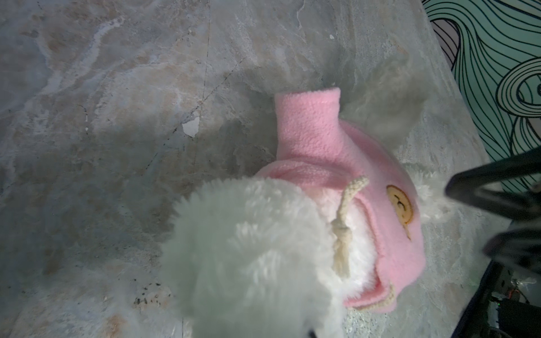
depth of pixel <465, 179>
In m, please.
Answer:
Pixel <465, 179> appears at a camera distance of 0.106 m.
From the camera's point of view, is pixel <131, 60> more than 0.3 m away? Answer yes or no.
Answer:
no
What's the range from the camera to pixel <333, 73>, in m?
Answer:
In camera coordinates, pixel <333, 73> has a depth of 0.273 m.
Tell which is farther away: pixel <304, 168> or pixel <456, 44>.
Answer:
Between pixel <304, 168> and pixel <456, 44>, the more distant from the lens is pixel <456, 44>.
